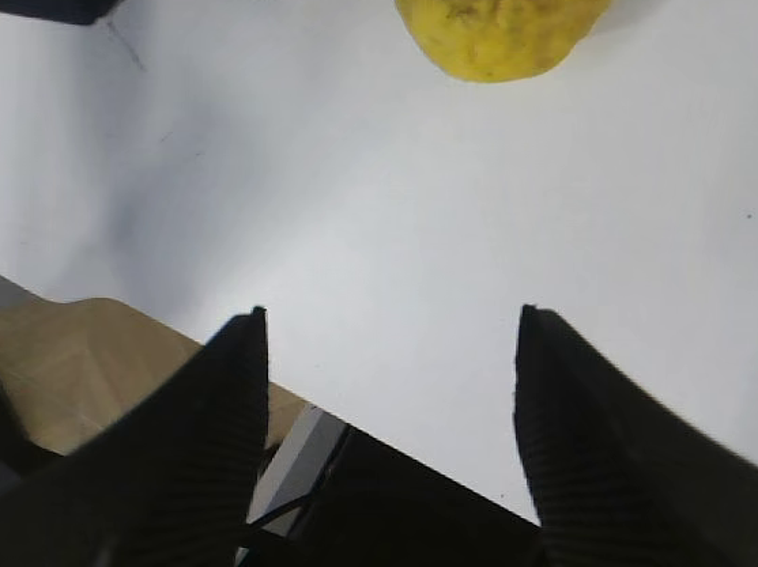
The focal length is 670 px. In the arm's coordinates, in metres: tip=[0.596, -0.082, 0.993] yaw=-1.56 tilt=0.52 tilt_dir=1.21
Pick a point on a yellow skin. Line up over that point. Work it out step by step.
Yellow skin: pixel (516, 33)
Spot straight below the gripper: (582, 185)
Offset right in the image ≈ -0.014 m
Offset up in the image ≈ 0.059 m
Image right, in the arm's axes = (cos(yaw), sin(yaw)) = (cos(-1.56), sin(-1.56)) = (0.011, -1.000)
Image up, in the arm's axes = (-sin(yaw), cos(yaw)) = (1.000, 0.011)
Move = offset right × image right + offset up × image up = -0.014 × (0.011, -1.000) + 0.059 × (1.000, 0.011) = (0.059, 0.015) m
Target = tip + move = (0.596, -0.082) + (0.059, 0.015) = (0.655, -0.067) m
Length of the move = √(0.059² + 0.015²) = 0.061 m
Already lined up (within 0.02 m)? 0.061 ≥ 0.02, so no
